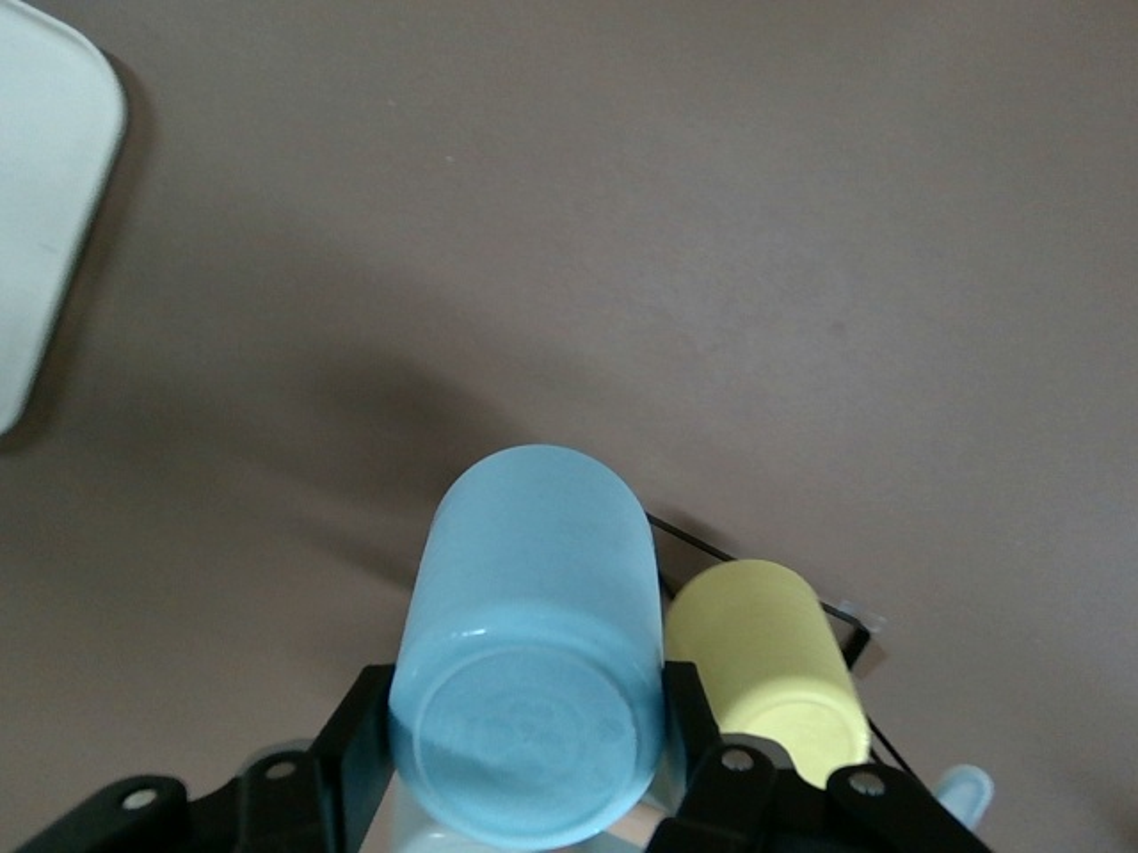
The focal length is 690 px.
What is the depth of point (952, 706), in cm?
43.7
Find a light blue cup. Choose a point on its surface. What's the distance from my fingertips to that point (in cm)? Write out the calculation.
Where the fingertips would meet: pixel (531, 694), depth ≈ 16.4 cm
Light blue cup: pixel (527, 697), depth ≈ 13.4 cm
Ahead = object depth - fingertip depth = 13.4 - 16.4 = -3.0 cm
Right of the fingertips ≈ 0.1 cm
Down from the fingertips ≈ -1.1 cm
Total distance = sqrt(ahead^2 + right^2 + down^2) = sqrt((-3.0)^2 + 0.1^2 + (-1.1)^2) = 3.2 cm
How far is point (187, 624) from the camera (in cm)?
39.5
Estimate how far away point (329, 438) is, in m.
0.379
